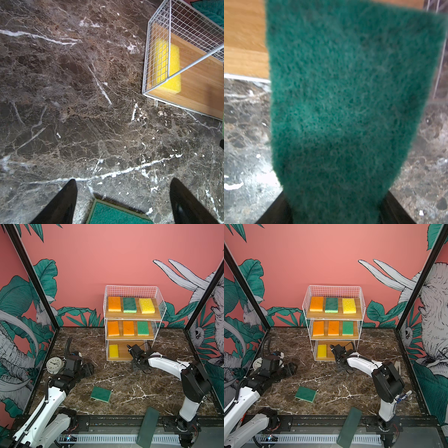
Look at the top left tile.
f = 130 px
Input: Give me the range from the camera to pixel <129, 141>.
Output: about 26.8 centimeters
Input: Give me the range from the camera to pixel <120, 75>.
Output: about 28.9 centimeters
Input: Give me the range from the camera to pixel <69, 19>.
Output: about 27.2 centimeters
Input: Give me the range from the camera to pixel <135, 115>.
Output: about 28.4 centimeters
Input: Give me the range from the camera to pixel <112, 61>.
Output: about 28.9 centimeters
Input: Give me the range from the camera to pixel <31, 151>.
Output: about 21.3 centimeters
